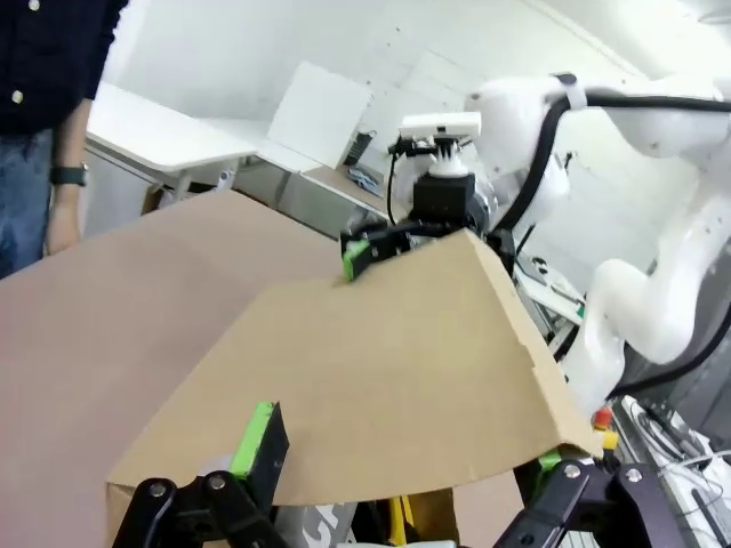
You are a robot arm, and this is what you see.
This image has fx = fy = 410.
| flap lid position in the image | (388, 378) |
